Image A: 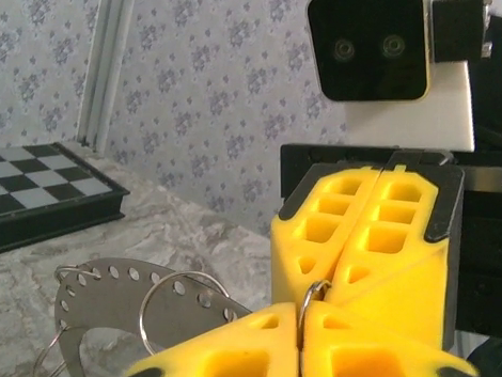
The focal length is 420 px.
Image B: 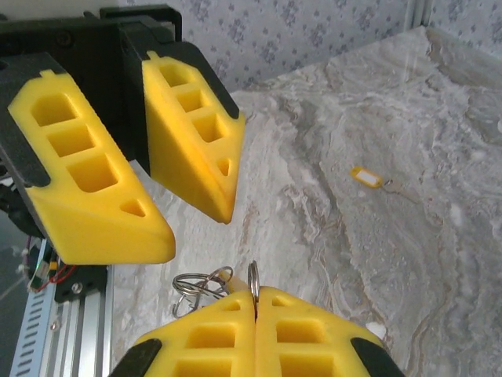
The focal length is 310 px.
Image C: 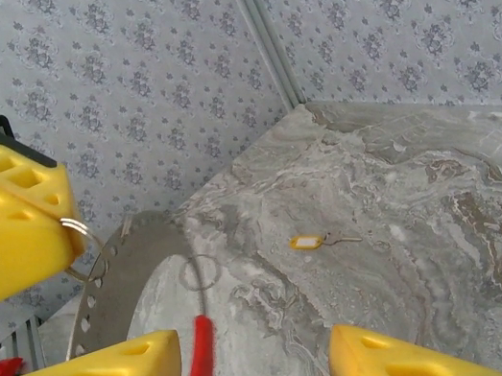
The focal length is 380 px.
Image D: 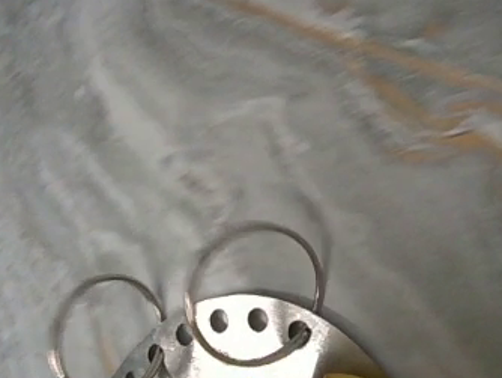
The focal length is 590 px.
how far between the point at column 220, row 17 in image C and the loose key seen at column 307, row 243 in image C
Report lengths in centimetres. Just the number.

53.6

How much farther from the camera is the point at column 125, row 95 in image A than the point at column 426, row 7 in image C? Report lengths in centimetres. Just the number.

29.7

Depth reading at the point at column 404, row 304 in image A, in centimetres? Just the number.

9.9

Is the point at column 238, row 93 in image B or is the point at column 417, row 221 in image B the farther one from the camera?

point at column 238, row 93 in image B

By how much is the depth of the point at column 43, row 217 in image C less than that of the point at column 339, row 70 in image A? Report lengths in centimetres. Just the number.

3.7

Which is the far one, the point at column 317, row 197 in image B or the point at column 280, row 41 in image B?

point at column 280, row 41 in image B

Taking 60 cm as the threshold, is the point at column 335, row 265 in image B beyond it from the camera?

no

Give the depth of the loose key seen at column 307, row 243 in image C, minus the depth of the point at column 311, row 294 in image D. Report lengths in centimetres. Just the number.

40.2

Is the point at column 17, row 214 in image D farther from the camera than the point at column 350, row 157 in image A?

no

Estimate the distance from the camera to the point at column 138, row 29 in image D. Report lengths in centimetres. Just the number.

12.0

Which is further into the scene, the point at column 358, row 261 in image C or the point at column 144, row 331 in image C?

point at column 144, row 331 in image C

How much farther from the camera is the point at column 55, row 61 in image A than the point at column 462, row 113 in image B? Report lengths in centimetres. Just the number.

27.8

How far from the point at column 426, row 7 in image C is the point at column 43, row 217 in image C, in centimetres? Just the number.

61.4

